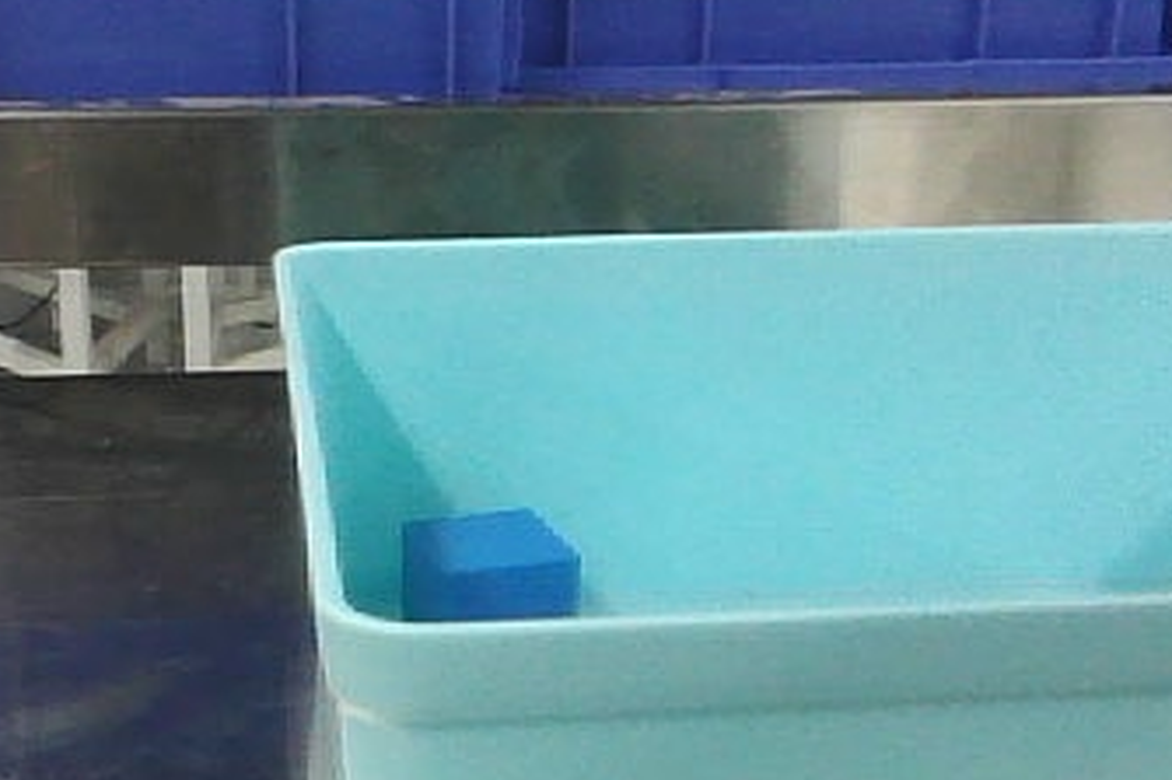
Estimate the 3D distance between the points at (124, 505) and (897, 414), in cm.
34.7
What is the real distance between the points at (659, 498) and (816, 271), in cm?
7.2
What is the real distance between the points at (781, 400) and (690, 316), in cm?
3.4
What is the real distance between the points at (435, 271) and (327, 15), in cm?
32.4
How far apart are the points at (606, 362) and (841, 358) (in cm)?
6.3
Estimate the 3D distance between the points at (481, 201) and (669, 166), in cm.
7.5
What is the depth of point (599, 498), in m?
0.466
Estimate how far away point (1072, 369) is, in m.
0.467
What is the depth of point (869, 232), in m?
0.454
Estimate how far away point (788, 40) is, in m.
0.839
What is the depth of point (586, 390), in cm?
45.6
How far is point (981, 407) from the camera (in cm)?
46.7
